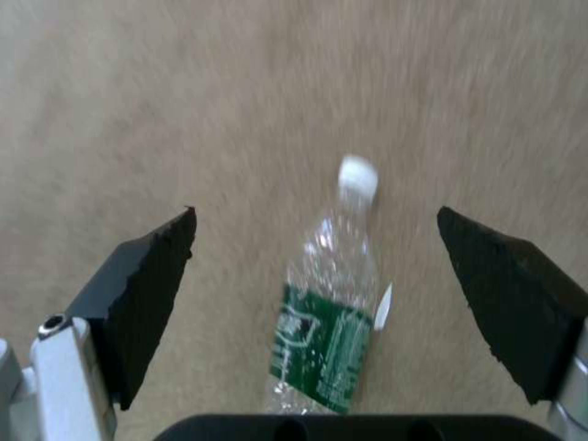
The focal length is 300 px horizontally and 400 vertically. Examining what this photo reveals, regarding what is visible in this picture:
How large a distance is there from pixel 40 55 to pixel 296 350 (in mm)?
511

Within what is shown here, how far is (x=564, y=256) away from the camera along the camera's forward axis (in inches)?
7.47

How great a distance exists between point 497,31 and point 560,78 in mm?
51

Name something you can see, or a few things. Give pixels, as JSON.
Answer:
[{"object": "bottle", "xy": [330, 305]}]

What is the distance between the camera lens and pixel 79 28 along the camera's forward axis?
418 mm

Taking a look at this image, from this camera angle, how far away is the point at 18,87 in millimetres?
438

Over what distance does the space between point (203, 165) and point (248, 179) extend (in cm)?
5.4

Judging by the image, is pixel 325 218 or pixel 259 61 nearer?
pixel 325 218

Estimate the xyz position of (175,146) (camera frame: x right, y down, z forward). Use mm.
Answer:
(-127, -59, 315)

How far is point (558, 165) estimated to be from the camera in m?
0.20

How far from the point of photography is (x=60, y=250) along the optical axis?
1.114 ft

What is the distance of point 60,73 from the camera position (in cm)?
41.1

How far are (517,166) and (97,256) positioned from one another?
39.4cm

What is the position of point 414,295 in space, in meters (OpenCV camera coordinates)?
(0.086, 0.041, 0.213)

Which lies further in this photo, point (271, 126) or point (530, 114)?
point (271, 126)

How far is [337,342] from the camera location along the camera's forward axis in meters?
0.19

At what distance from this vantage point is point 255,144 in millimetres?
283
